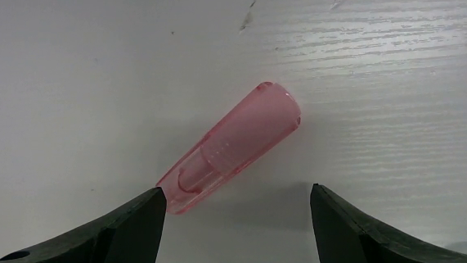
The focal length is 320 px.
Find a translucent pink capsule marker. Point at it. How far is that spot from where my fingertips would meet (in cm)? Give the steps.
Where the fingertips would meet: pixel (237, 194), depth ≈ 14.9 cm
Translucent pink capsule marker: pixel (266, 116), depth ≈ 15.4 cm
Forward = object depth - fingertip depth = 15.4 - 14.9 = 0.5 cm
Right of the fingertips ≈ 1.4 cm
Down from the fingertips ≈ -3.6 cm
Total distance = √(forward² + right² + down²) = √(0.5² + 1.4² + (-3.6)²) = 3.9 cm
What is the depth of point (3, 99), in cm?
18.3
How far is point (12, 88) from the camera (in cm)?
18.2
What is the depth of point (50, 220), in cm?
18.9
